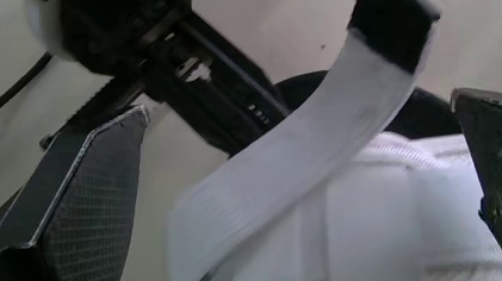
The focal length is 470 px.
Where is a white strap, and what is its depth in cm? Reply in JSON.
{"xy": [365, 88], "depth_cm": 12.7}
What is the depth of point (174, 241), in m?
0.123
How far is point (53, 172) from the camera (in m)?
0.070
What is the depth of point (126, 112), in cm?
9.4
